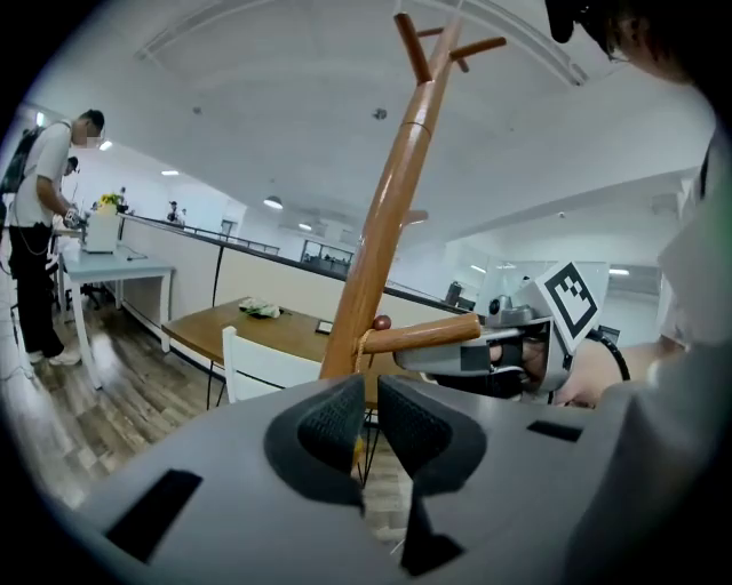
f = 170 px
<question>How far does point (230, 250) lie from the point of view of this shot?</question>
<answer>Around 94.6 cm.</answer>
<question>How far is point (213, 354) away from point (345, 325)?</question>
<answer>Around 56.3 cm.</answer>
<question>How far into the scene is point (343, 250), counting from the camera?</question>
<answer>Around 685.2 cm.</answer>
<question>Let me know whether point (294, 302) is farther from the camera than 200 cm.</question>
<answer>No.</answer>
<question>Let me know the depth of point (213, 354).</question>
<answer>Around 40.9 cm.</answer>
<question>What's the camera depth reading for point (211, 279)?</question>
<answer>Around 95.6 cm.</answer>
<question>How far does the camera sit from point (397, 195)?</question>
<answer>Around 12.6 cm.</answer>
